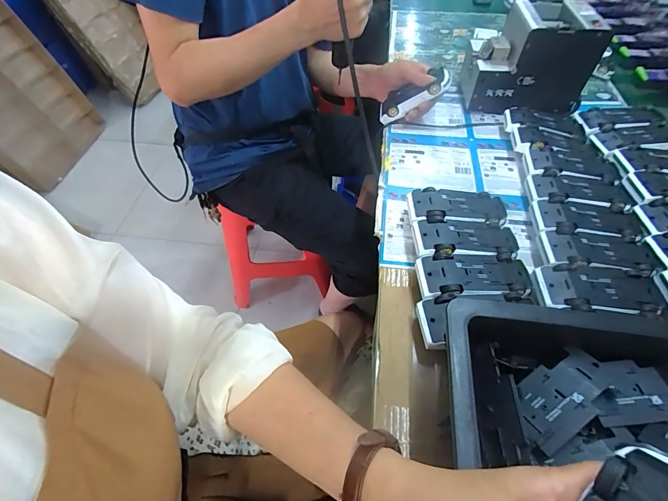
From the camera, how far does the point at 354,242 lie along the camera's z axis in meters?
0.69

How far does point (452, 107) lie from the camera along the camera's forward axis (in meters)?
0.65

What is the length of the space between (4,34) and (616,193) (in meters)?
2.16

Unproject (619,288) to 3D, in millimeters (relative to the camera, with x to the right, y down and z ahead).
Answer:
(308, 41, 365)

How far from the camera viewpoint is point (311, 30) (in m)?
0.50

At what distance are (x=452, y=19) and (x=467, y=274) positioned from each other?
2.775 feet

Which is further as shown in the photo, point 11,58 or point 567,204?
point 11,58

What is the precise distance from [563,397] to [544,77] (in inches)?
20.34

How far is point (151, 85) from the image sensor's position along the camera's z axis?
67.10 inches

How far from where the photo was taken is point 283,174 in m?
0.73

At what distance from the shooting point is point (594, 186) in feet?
1.50

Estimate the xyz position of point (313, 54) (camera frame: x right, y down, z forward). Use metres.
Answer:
(-0.048, -0.460, 0.792)

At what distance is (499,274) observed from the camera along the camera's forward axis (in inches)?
15.28

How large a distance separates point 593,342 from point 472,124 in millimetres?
437

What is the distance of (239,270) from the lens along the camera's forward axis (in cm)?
101.7

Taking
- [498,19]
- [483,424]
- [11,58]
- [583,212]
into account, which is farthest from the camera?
[11,58]

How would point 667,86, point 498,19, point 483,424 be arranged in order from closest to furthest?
1. point 483,424
2. point 667,86
3. point 498,19

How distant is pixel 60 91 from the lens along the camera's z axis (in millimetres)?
1562

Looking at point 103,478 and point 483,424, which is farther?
point 483,424

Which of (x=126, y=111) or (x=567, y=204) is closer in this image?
(x=567, y=204)

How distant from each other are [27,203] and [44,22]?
89.64 inches

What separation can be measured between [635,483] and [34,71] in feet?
7.06

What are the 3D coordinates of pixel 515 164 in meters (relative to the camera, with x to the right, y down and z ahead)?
(0.286, -0.136, 0.535)
